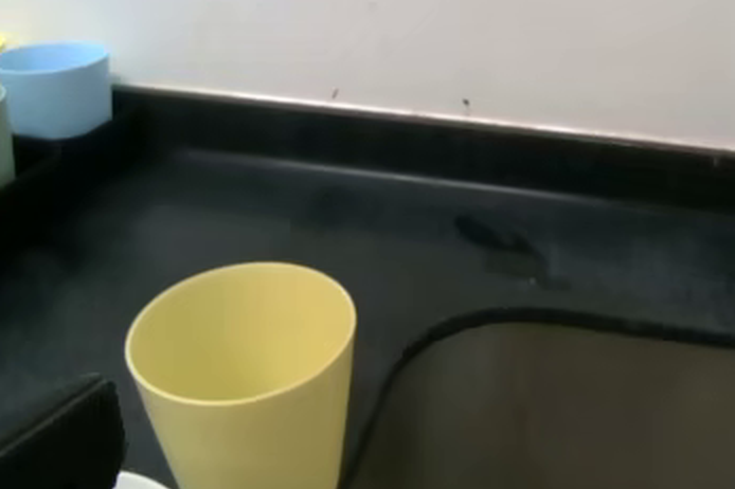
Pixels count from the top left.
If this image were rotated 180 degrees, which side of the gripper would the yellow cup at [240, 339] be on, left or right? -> right
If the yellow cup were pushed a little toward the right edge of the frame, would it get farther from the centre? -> no
